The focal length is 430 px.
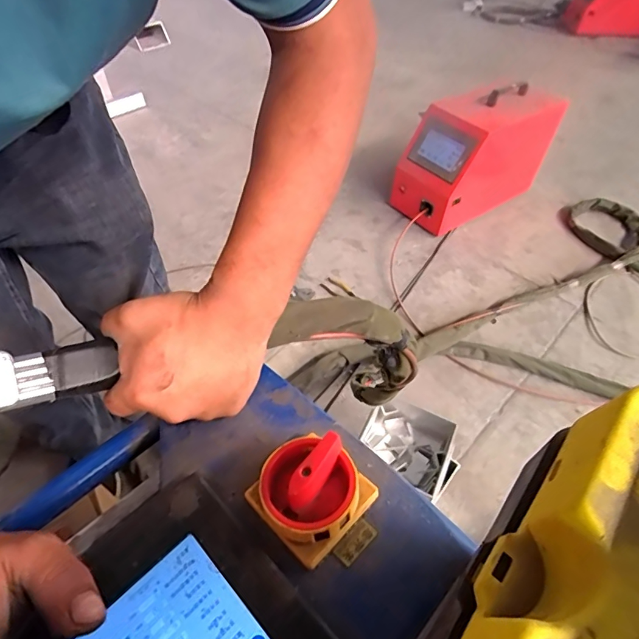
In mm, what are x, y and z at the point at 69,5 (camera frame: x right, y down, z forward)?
(-129, -163, 222)

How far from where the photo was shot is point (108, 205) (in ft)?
1.681

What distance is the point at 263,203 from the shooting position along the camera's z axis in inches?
11.70

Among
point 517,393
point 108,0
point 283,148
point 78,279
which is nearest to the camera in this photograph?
point 108,0

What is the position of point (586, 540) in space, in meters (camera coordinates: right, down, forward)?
(0.068, 0.056, 0.109)

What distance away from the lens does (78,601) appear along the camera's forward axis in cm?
21.0

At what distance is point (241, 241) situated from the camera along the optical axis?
0.978 feet

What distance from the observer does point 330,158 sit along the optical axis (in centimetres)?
31.0

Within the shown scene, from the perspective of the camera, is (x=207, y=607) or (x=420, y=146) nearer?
(x=207, y=607)

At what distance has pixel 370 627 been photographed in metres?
0.235

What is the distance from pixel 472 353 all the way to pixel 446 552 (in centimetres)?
100.5

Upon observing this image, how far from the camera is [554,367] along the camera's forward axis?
117.3cm

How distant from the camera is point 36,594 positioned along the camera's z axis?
8.37 inches

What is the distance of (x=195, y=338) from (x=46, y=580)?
0.153 m

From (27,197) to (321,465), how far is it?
0.423m

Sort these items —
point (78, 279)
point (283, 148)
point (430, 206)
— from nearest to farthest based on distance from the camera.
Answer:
point (283, 148) → point (78, 279) → point (430, 206)

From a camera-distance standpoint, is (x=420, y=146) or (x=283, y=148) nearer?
(x=283, y=148)

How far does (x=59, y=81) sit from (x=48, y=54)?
17mm

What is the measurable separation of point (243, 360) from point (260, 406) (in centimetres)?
5.2

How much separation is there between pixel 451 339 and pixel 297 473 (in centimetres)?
103.8

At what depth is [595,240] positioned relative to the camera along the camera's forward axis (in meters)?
1.548

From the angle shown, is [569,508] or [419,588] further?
[419,588]

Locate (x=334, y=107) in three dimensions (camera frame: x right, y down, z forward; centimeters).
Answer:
(1.0, -14.8, 29.9)
